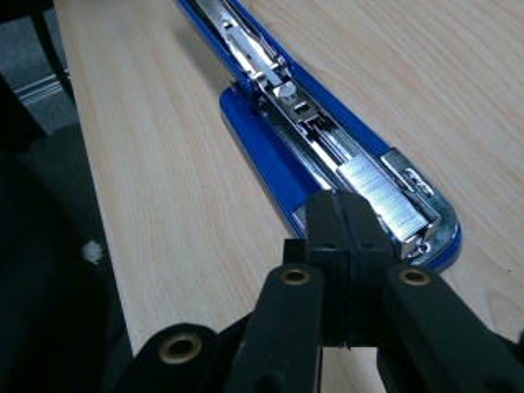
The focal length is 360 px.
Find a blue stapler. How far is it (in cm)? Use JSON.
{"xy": [315, 151], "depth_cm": 14.2}
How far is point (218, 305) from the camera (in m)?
0.145
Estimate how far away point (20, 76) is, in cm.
125.3
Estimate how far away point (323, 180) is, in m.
0.142
